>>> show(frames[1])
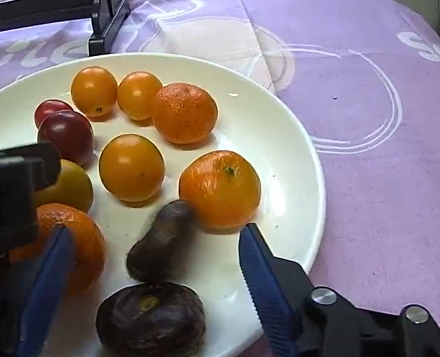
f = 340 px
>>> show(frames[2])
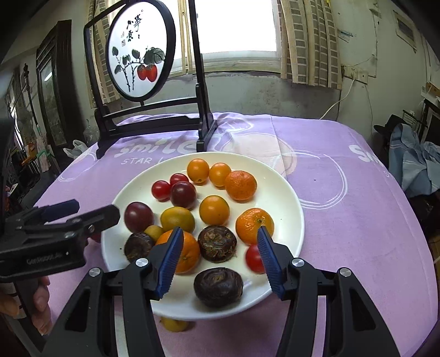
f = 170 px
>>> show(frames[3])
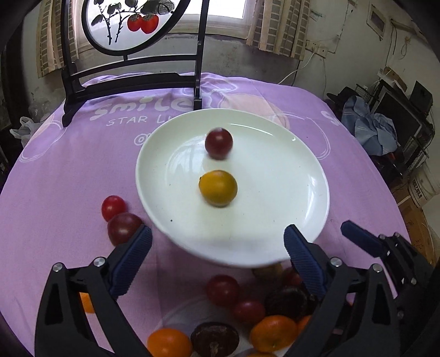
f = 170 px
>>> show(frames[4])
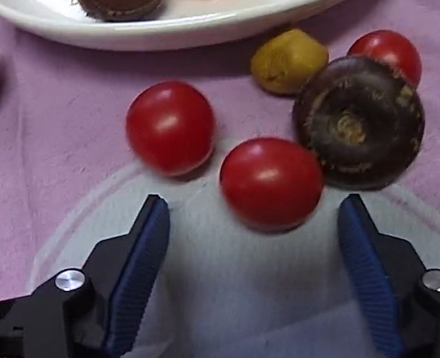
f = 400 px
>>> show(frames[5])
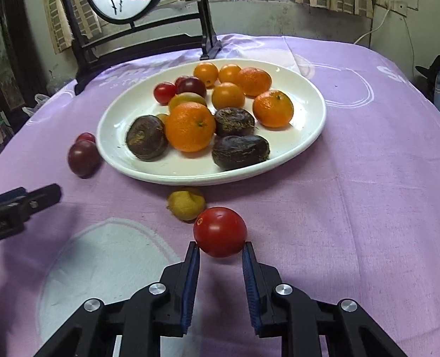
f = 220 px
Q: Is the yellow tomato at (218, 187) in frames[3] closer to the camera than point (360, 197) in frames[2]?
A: yes
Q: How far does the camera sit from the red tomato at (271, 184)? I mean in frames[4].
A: 11.0 cm
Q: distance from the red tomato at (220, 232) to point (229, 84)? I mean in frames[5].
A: 17.5 cm
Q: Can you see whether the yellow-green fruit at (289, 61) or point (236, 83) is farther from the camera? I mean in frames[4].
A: point (236, 83)
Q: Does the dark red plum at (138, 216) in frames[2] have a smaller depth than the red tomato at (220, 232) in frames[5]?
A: no
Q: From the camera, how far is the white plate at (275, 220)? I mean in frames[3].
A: 19.2 cm
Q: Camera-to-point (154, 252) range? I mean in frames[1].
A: 14.0 cm
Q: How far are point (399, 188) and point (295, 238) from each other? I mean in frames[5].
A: 11.8 cm
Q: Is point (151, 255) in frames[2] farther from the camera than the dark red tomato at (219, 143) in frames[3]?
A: no
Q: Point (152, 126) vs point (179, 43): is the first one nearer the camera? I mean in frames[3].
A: yes
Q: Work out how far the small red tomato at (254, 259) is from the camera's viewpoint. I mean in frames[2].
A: 15.0 cm
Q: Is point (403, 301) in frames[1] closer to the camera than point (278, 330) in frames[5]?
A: no
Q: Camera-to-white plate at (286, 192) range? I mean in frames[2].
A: 21.4 cm
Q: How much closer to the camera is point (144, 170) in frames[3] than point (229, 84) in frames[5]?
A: 4.3 cm
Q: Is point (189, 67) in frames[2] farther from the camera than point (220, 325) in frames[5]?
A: yes
